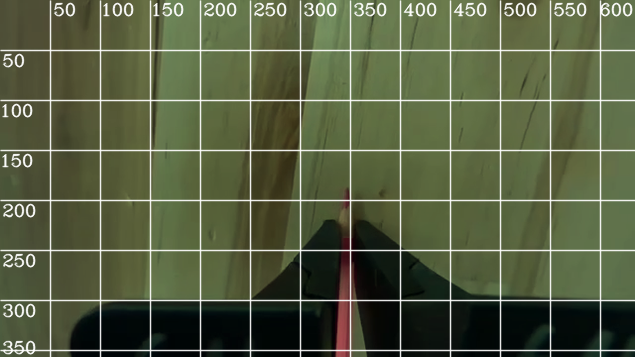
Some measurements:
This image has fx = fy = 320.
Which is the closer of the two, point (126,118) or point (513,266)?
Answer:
point (126,118)
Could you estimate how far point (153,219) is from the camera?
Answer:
3.7 in
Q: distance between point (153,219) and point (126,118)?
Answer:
1.2 in
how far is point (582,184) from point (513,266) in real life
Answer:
1.4 in
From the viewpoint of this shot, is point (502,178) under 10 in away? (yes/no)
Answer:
yes
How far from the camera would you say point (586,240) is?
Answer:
4.5 in
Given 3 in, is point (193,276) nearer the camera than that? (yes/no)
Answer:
no
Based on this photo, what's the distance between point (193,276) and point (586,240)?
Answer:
5.4 in
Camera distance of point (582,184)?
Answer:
4.3 in
